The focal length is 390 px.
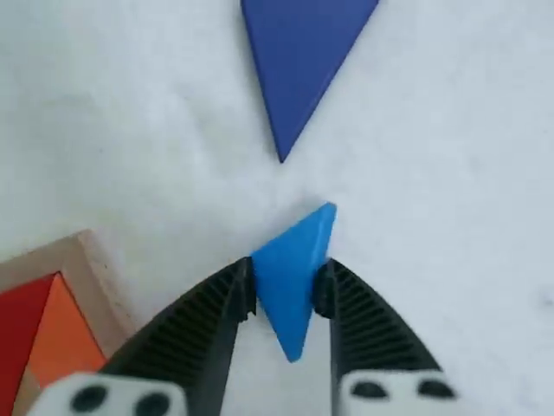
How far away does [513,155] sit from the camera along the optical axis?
0.117 metres

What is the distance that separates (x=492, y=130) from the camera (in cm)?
11.6

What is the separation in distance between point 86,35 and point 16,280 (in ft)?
0.273

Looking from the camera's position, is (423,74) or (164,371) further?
(423,74)

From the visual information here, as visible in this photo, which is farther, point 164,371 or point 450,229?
point 450,229

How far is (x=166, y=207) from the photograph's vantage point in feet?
0.426

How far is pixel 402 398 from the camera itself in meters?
0.074

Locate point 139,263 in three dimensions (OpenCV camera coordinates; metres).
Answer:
(-0.045, 0.021, 0.135)

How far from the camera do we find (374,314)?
99mm

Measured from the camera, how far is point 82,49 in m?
0.122

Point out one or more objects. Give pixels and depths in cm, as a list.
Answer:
- wooden tray [93, 264]: 13.3 cm

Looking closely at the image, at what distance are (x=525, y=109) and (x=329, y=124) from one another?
0.184 ft

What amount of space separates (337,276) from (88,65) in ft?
0.327

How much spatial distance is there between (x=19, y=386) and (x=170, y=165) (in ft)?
0.326

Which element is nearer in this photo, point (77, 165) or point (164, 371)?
point (164, 371)

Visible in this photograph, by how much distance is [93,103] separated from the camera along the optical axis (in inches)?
4.93

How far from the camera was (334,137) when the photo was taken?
0.391 ft

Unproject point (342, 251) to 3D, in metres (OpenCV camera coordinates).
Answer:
(0.023, 0.016, 0.128)
